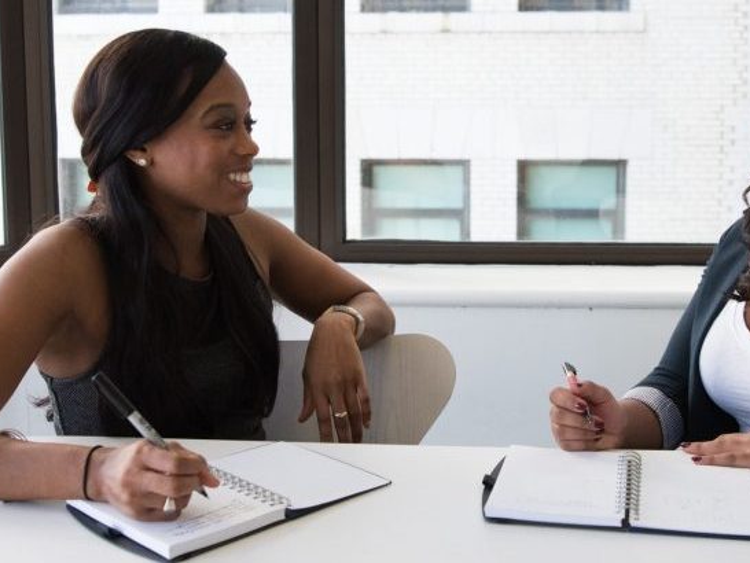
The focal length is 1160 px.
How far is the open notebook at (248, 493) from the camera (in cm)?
135.3
